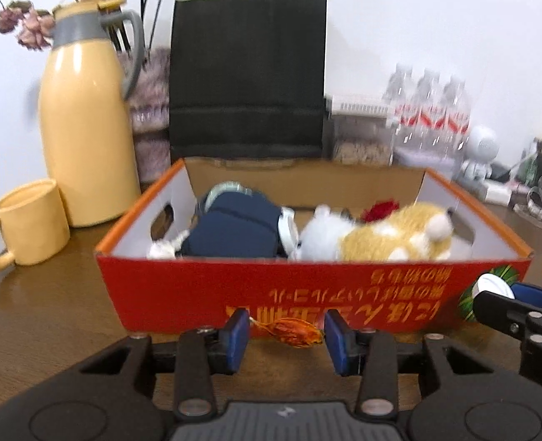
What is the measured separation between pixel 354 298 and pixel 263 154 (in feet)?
1.169

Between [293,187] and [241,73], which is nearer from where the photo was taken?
[293,187]

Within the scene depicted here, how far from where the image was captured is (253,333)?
20.8 cm

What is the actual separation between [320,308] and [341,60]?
509mm

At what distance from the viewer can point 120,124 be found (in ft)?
1.219

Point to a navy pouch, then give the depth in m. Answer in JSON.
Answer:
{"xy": [237, 230], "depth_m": 0.247}

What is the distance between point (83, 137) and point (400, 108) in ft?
1.703

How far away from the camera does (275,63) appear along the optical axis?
440 mm

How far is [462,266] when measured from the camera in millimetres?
179

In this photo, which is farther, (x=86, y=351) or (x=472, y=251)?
(x=472, y=251)

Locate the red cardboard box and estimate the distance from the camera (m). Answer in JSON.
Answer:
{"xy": [186, 296], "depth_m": 0.192}

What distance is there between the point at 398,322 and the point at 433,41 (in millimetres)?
581

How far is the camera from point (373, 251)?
19.6cm

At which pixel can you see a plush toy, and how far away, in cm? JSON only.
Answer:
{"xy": [378, 234], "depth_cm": 20.6}

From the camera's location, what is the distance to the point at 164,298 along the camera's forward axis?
0.194 meters

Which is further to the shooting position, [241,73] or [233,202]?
[241,73]

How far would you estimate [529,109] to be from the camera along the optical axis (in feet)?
1.718

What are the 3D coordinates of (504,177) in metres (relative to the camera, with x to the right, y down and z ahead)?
(0.525, -0.109, 0.550)

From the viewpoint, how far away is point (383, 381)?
6.7 cm

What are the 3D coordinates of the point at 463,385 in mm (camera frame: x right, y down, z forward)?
(47, 39, 57)

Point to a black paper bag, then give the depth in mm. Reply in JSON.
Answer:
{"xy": [247, 75], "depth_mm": 453}

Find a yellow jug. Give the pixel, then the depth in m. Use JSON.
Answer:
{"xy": [82, 137], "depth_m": 0.333}
